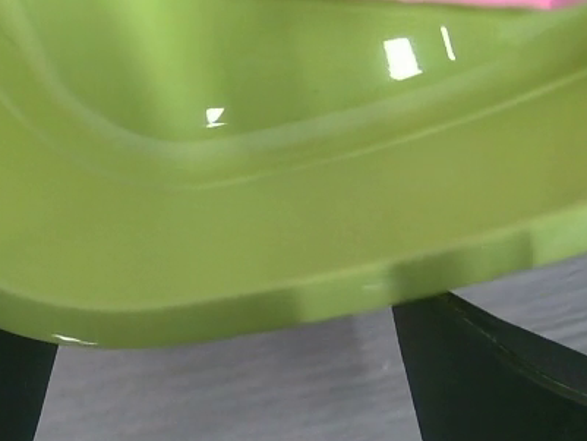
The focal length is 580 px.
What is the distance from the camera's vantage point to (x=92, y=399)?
186mm

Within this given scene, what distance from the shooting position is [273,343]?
0.19m

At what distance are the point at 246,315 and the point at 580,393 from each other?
0.05 m

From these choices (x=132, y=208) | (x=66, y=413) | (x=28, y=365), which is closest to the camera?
(x=28, y=365)

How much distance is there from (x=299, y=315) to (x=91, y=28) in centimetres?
10.6

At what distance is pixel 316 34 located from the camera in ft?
0.53

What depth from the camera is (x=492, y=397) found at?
9.8cm

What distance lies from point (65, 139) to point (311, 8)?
0.08 meters

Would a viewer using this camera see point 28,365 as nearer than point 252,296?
No

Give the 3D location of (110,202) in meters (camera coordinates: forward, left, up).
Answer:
(0.142, 0.046, 0.004)

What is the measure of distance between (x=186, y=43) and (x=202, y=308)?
0.09 m

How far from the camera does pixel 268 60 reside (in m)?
0.16

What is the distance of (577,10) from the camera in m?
0.16

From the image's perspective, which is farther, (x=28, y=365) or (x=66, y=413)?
(x=66, y=413)

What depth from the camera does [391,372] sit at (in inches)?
7.50

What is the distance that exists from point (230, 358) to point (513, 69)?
121mm

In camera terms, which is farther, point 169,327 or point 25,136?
point 25,136

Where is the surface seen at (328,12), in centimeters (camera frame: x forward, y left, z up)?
(16.0, -0.9, 5.8)

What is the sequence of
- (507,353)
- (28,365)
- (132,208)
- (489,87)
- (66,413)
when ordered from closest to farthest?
(507,353)
(28,365)
(132,208)
(489,87)
(66,413)

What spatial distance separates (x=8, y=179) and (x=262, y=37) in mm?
78

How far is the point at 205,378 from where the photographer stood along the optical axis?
0.614ft

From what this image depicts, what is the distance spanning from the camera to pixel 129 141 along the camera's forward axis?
16.1 cm

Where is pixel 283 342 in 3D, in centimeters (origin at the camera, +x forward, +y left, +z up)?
(18.6, 0.4, -3.9)
